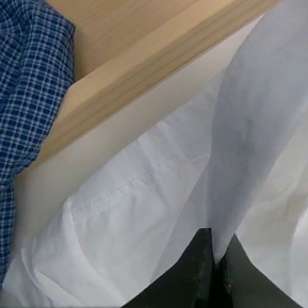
The scene depth at point [177, 31] is 31 centimeters.
The scene depth at point [232, 28] is 35 centimeters.
Looking through the camera, point [27, 76] is about 31 centimeters away.
Ranking point [36, 97] and point [238, 271] by depth, the farther comes out as point [36, 97].
